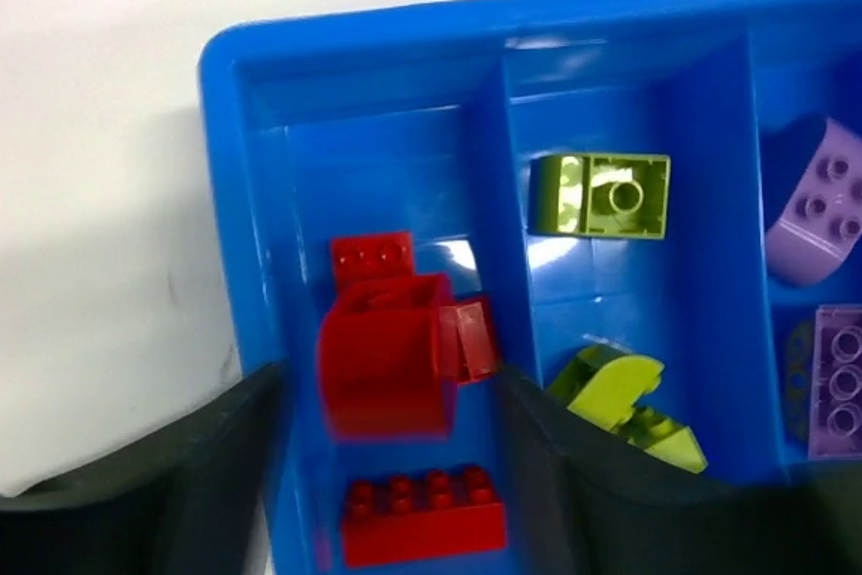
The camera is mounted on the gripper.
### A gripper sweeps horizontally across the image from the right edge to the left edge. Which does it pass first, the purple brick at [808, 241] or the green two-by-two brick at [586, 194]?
the purple brick

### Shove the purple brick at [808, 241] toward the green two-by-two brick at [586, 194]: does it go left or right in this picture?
left

